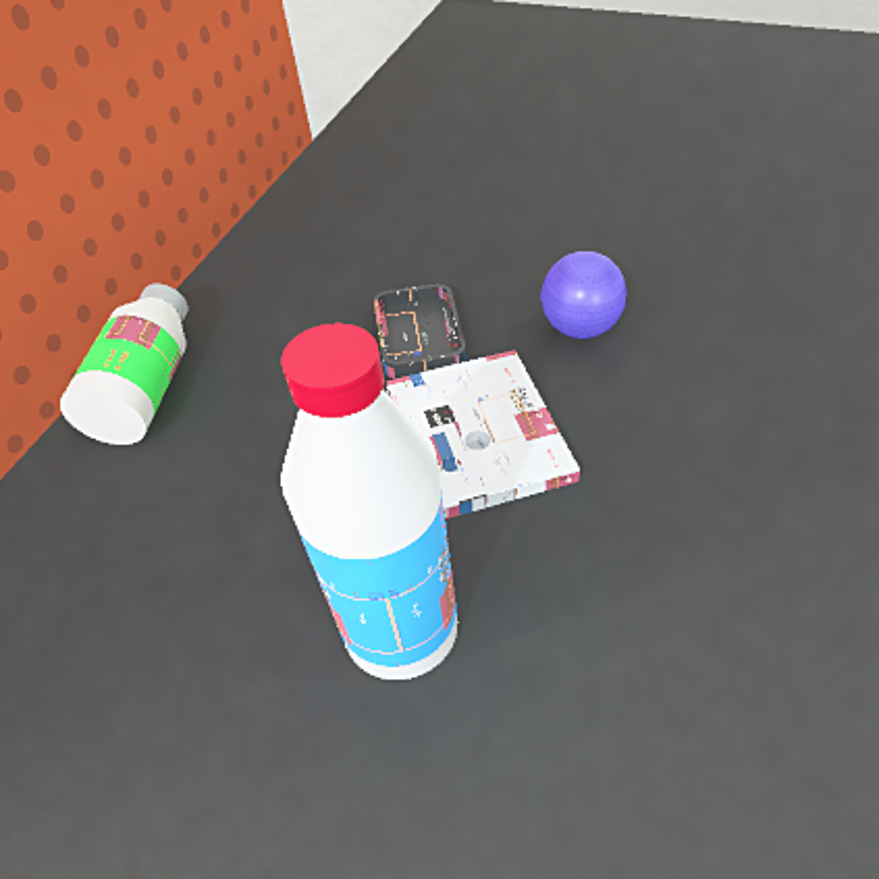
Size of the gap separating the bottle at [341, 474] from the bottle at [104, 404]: 18 centimeters
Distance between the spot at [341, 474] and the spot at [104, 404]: 26 centimeters
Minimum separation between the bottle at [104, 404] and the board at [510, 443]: 14 centimeters
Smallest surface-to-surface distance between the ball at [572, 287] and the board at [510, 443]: 3 centimeters
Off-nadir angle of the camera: 43 deg
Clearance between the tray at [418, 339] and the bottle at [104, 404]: 13 centimeters
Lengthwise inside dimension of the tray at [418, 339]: 7 centimeters
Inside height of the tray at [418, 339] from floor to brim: 1 centimeter
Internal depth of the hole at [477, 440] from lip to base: 1 centimeter
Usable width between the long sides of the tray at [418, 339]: 5 centimeters
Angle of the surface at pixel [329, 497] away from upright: 24 deg
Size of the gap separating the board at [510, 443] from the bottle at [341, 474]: 4 centimeters
